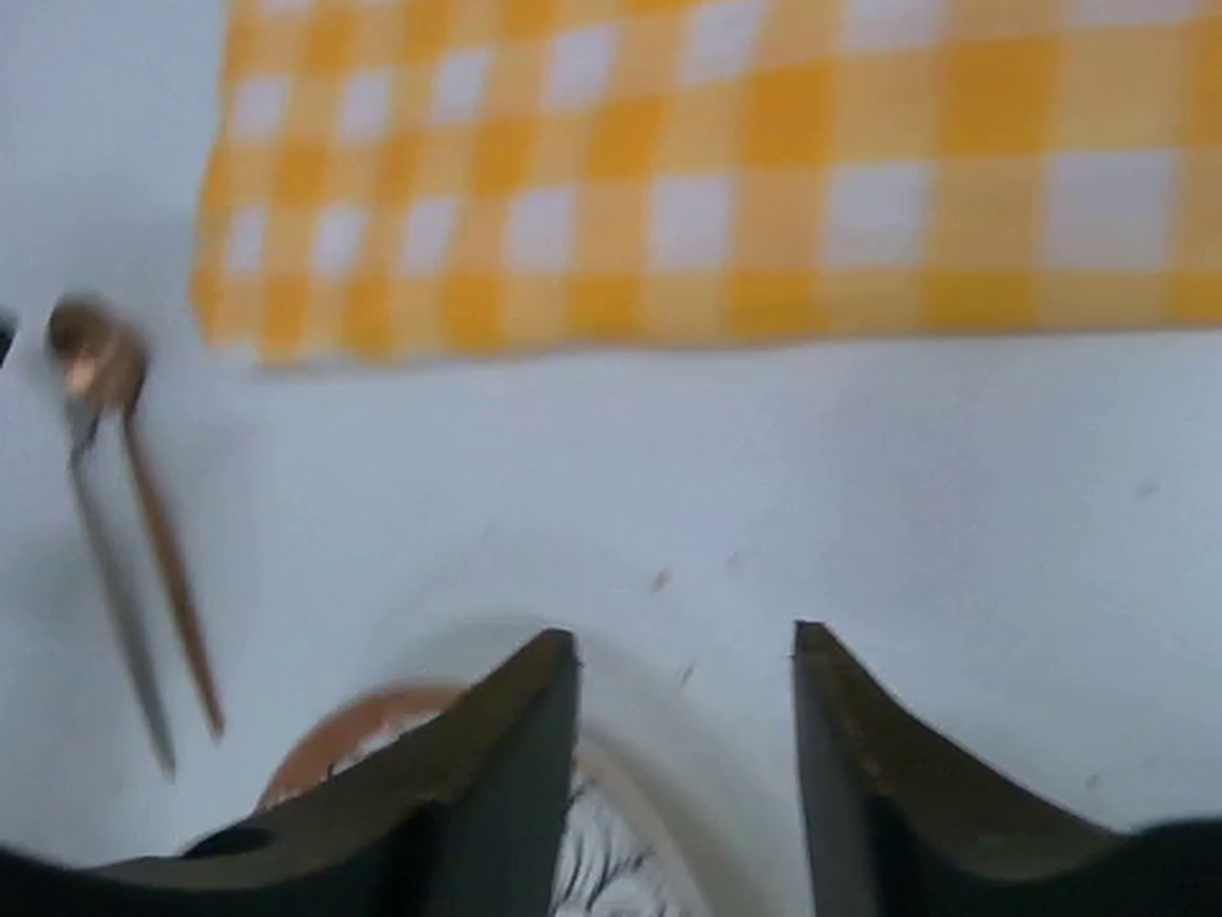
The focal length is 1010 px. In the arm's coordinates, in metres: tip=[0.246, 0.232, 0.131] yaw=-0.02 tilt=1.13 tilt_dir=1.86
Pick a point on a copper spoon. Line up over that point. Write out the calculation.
Copper spoon: pixel (100, 356)
Where the gripper would land: (949, 657)
Offset right in the picture ≈ -0.385 m
Offset up in the picture ≈ 0.144 m
Picture right, in the arm's axes = (cos(yaw), sin(yaw)) = (cos(-0.02), sin(-0.02)) = (1.000, -0.020)
Picture up, in the arm's axes = (-sin(yaw), cos(yaw)) = (0.020, 1.000)
Move = offset right × picture right + offset up × picture up = -0.385 × (1.000, -0.020) + 0.144 × (0.020, 1.000) = (-0.382, 0.152) m
New position = tip + move = (0.246, 0.232) + (-0.382, 0.152) = (-0.136, 0.384) m
Length of the move = √((-0.382)² + 0.152²) = 0.411 m
Lined up to begin with (within 0.02 m)? 0.411 ≥ 0.02, so no
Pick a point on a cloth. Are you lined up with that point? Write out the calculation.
Cloth: pixel (524, 123)
Where the gripper would land: (949, 657)
Offset right in the picture ≈ -0.119 m
Offset up in the picture ≈ 0.168 m
Picture right, in the arm's axes = (cos(yaw), sin(yaw)) = (cos(-0.02), sin(-0.02)) = (1.000, -0.020)
Picture up, in the arm's axes = (-sin(yaw), cos(yaw)) = (0.020, 1.000)
Move = offset right × picture right + offset up × picture up = -0.119 × (1.000, -0.020) + 0.168 × (0.020, 1.000) = (-0.116, 0.170) m
New position = tip + move = (0.246, 0.232) + (-0.116, 0.170) = (0.130, 0.402) m
Length of the move = √((-0.116)² + 0.170²) = 0.206 m
Lined up (within 0.02 m)? 0.206 ≥ 0.02, so no
